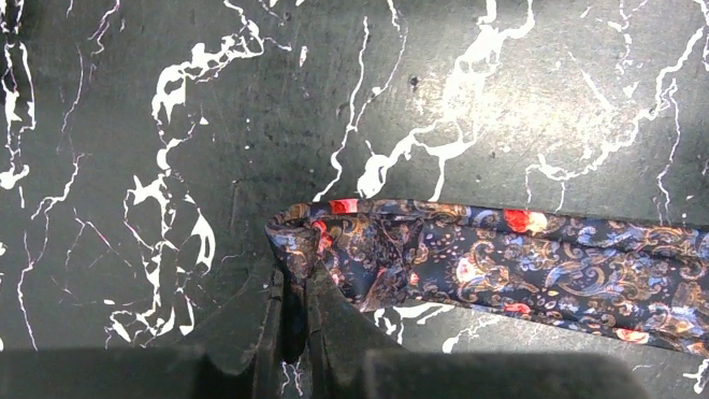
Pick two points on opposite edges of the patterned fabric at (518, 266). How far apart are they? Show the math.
Physical span ~ 4.5 cm
Opposite edges: (512, 316), (525, 212)
Span in pixels = sqrt((525 - 512)**2 + (316 - 212)**2) = 105 px
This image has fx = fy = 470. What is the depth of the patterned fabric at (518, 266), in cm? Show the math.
Depth = focal length * physical span / span in pixels = 470 * 4.5 / 105 = 20.1 cm
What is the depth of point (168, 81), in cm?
22.4
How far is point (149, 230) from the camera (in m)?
0.236
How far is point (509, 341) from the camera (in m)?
0.207
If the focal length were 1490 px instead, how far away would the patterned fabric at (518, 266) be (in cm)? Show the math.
Depth = focal length * physical span / span in pixels = 1490 * 4.5 / 105 = 63.9 cm
